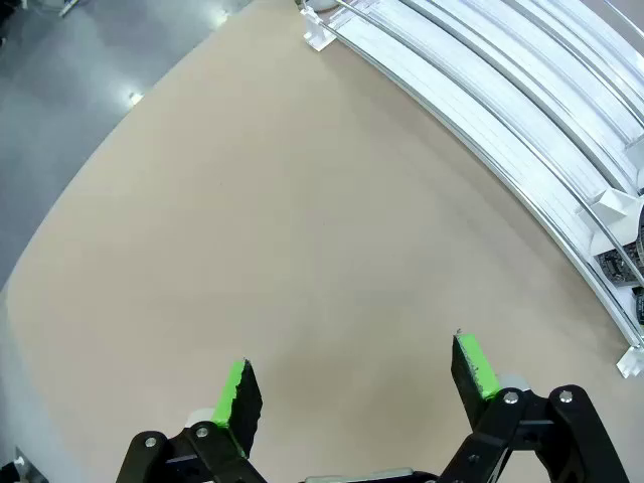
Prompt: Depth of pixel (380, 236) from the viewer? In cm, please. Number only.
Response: 25

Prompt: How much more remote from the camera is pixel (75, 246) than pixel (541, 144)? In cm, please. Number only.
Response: 8

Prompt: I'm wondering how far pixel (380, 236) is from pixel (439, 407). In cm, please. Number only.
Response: 13

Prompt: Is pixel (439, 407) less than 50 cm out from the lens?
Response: Yes.

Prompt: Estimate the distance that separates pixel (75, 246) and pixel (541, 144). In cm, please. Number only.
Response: 42

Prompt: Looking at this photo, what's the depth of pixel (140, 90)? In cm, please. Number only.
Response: 142

